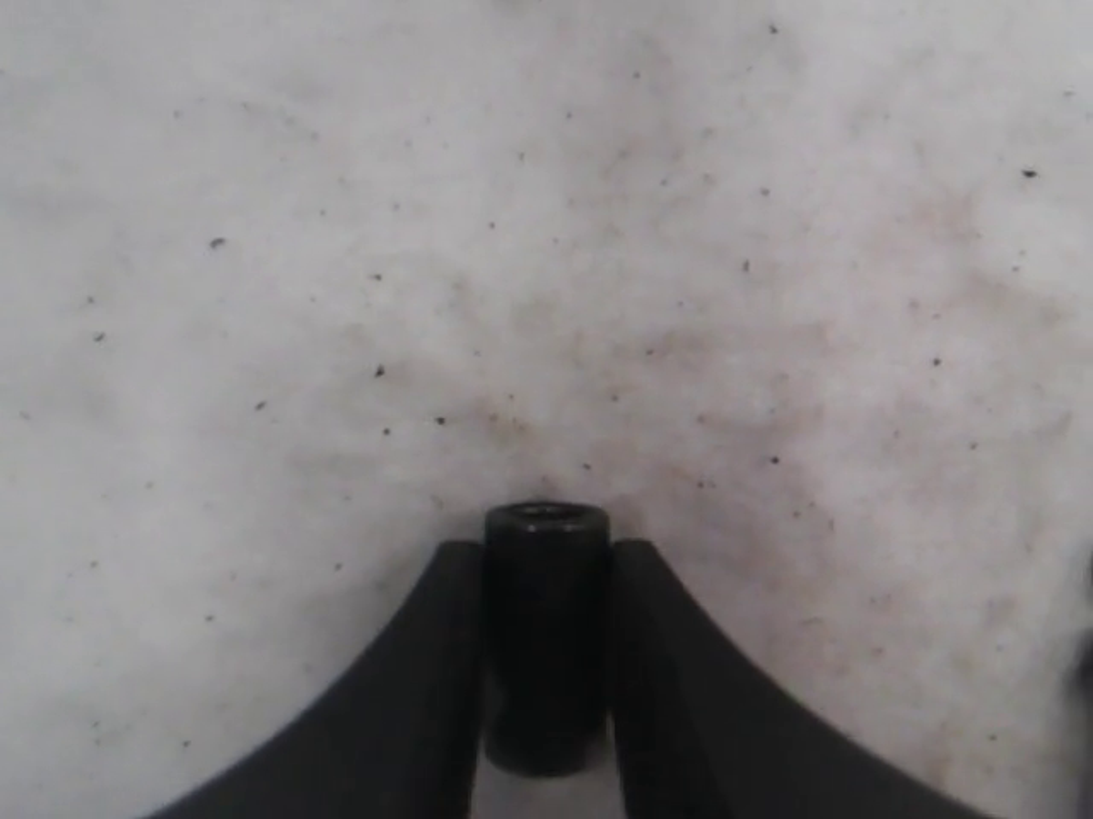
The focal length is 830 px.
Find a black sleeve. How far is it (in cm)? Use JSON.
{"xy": [547, 649], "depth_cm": 10.6}
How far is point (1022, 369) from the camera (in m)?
0.131
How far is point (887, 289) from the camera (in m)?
0.129
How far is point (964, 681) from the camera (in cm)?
13.2
